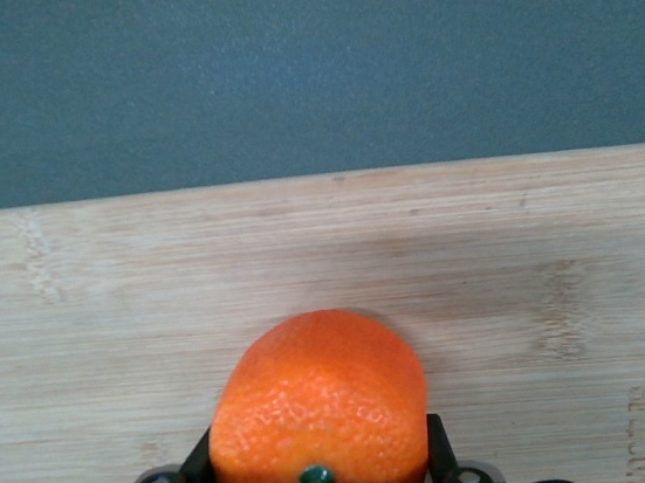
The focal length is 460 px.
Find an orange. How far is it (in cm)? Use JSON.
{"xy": [318, 428], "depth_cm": 11.5}
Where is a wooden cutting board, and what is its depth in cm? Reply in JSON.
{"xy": [553, 284], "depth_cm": 15.5}
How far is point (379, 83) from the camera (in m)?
0.153
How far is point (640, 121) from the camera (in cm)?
15.3
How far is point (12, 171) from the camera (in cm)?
16.6
